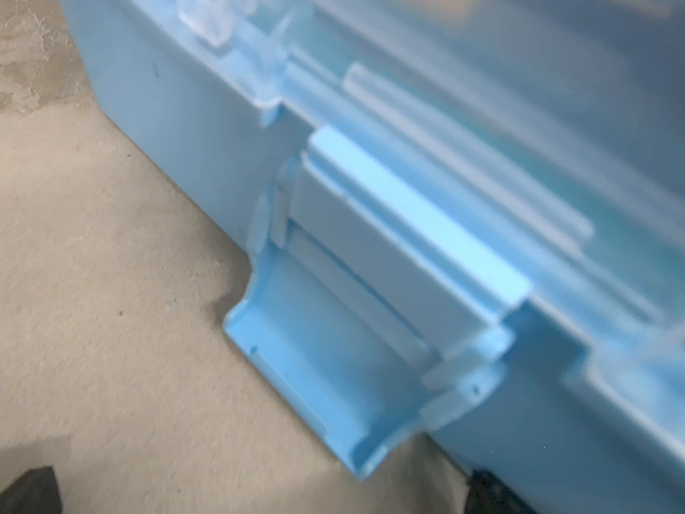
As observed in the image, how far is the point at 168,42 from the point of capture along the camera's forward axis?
0.229 ft

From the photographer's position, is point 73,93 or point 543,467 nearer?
point 543,467

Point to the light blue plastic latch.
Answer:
[366, 310]

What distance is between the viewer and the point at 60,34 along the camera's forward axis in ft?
0.512

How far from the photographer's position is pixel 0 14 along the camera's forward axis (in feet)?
0.508

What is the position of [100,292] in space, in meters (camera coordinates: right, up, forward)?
(-0.071, -0.010, 0.112)

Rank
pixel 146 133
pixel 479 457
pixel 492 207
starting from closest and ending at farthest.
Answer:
pixel 492 207 → pixel 479 457 → pixel 146 133

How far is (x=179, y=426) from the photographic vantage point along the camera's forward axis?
102 mm

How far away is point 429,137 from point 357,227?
15mm

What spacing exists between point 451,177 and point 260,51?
0.036 metres

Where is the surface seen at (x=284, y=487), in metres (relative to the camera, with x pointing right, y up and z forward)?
(-0.015, -0.052, 0.102)

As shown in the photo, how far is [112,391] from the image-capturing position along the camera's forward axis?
10.1 cm

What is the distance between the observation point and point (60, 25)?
15.8 cm

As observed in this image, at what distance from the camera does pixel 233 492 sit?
9.9 centimetres

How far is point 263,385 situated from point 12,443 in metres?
0.063

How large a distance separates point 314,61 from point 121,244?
0.284 feet

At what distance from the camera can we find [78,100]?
0.142 m

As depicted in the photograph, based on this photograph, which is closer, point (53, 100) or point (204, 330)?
point (204, 330)
